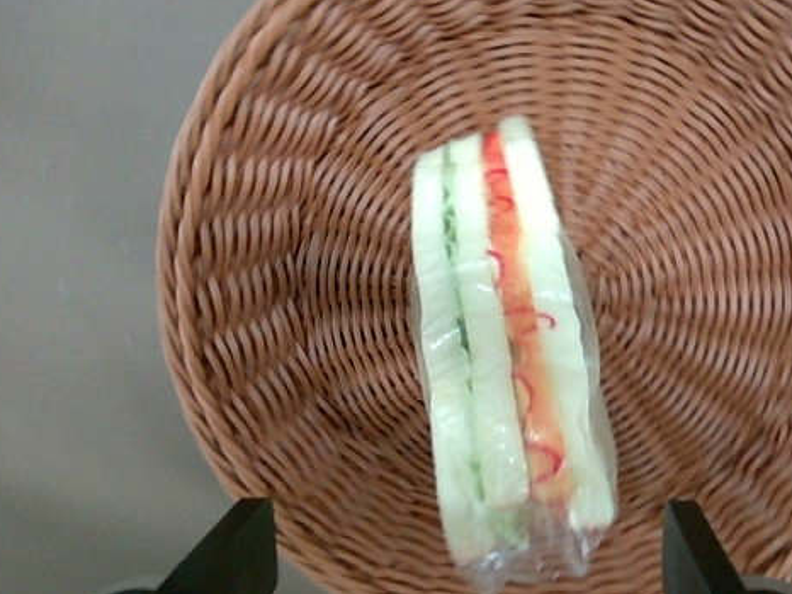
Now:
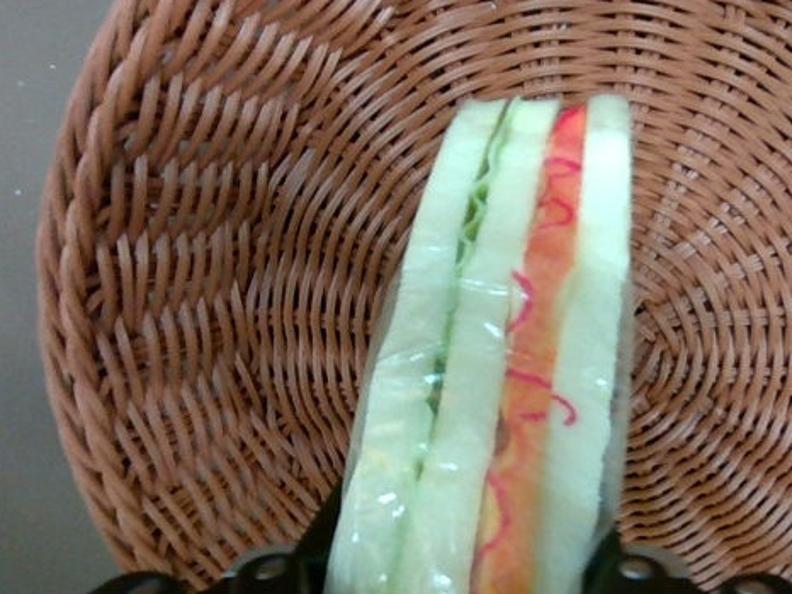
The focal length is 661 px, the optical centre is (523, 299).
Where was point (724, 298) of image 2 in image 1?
[638, 224]
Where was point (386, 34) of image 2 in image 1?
[338, 136]
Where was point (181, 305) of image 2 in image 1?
[267, 371]
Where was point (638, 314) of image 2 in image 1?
[579, 256]
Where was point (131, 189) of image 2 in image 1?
[212, 301]
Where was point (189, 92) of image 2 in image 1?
[226, 224]
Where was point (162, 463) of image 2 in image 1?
[294, 483]
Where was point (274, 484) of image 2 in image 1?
[375, 479]
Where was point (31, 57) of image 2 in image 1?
[106, 244]
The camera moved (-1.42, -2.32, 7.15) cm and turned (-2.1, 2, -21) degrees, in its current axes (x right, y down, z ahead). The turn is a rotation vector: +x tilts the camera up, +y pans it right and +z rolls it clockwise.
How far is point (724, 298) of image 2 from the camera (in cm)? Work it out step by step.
Same point in image 1: (638, 224)
Lens distortion: small
Without the rotation = (638, 224) rotated by (2.1, -2, 21) degrees = (639, 242)
Disparity in x = 639 - 724 = -85 px
Pixels from centre = 639 - 523 = 116 px
Depth = (focal length * move right - pixels from centre * move ahead) / disparity = (661 * (-1.42) - 116 * 7.15) / (-85) = (-938.62 - 829.4) / (-85) = -1768.02 / (-85) = 20.8 cm
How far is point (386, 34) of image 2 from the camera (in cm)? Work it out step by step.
Same point in image 1: (338, 136)
Lens distortion: small
Without the rotation = (338, 136) rotated by (2.1, -2, 21) degrees = (388, 48)
Disparity in y = 48 - 34 = 14 px
Pixels from centre = 48 - 299 = -251 px
Depth = (focal length * move down - pixels from centre * move ahead) / disparity = (661 * (-2.32) - (-251) * 7.15) / 14 = (-1533.52 - (-1794.65)) / 14 = 261.13 / 14 = 18.7 cm
